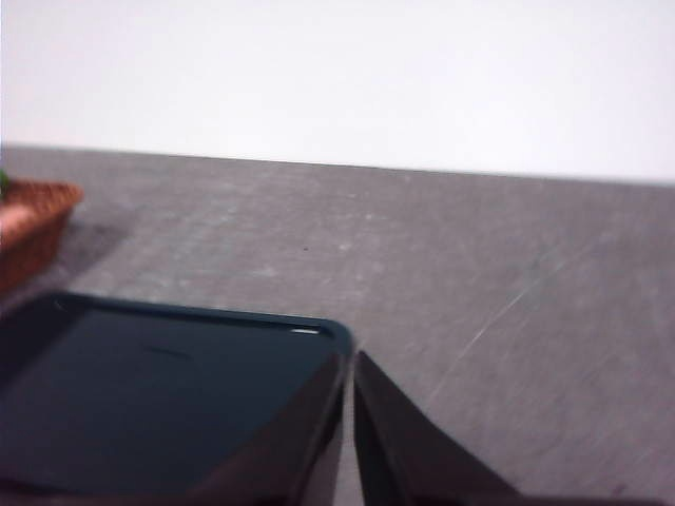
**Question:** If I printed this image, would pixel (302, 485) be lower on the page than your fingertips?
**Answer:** yes

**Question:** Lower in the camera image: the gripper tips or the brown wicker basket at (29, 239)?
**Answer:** the gripper tips

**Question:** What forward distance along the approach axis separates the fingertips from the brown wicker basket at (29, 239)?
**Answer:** ~267 mm

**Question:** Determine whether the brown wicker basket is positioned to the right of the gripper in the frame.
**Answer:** no

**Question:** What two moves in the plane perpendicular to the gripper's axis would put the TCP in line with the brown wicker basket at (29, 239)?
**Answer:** left 262 mm, down 61 mm

